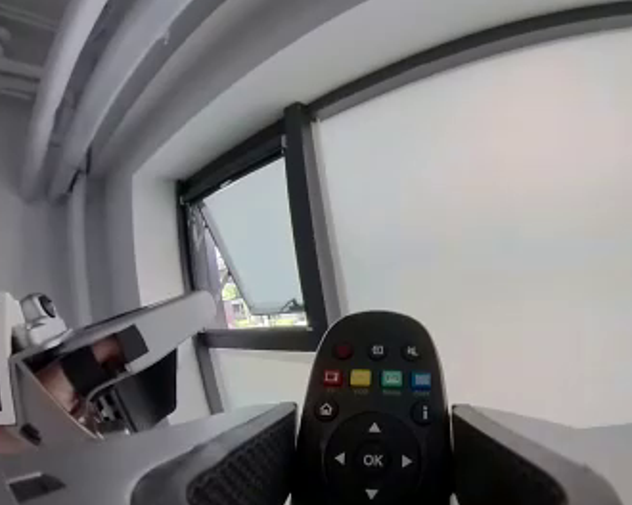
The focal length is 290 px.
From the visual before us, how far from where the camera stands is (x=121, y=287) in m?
1.540

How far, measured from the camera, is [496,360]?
2.284 ft

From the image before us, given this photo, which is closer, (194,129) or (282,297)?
(194,129)

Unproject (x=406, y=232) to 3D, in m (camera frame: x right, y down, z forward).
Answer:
(0.283, -0.065, 0.872)

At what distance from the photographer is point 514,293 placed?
2.196ft

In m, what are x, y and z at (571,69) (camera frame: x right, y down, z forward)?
(0.690, -0.541, 0.541)

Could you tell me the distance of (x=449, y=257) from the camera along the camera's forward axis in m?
0.789

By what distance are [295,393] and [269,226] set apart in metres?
0.762

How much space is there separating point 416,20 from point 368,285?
825 mm

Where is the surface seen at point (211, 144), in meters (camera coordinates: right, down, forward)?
(-0.476, -0.482, 1.265)

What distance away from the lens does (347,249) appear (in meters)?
1.012

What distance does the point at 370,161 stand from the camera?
37.44 inches

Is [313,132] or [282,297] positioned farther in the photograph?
[282,297]

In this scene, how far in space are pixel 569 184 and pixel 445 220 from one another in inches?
14.49

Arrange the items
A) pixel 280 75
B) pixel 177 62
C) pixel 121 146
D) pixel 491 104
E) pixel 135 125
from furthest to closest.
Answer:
pixel 121 146 > pixel 135 125 > pixel 177 62 > pixel 280 75 > pixel 491 104

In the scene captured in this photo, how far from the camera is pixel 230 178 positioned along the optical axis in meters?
1.337

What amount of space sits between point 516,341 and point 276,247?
1083 millimetres

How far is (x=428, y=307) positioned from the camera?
83.1 cm

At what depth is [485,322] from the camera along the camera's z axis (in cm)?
71.9

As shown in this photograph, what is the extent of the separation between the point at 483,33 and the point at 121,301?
2.055 m

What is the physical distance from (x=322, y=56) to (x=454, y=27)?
0.398 meters

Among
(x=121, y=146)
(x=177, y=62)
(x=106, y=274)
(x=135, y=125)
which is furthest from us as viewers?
(x=106, y=274)
